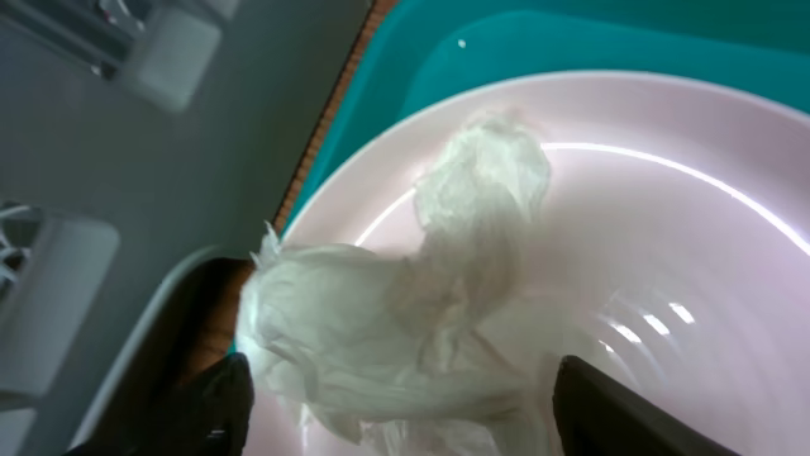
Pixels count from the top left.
gripper lateral delta to the teal tray located at column 729, row 43 ... 0.100 metres right
hand-cam up/down offset from the gripper axis to the teal tray located at column 729, row 43 ... 0.070 metres up
approach-axis distance from the jaw tips to the teal tray located at column 729, row 43 ... 0.065 metres
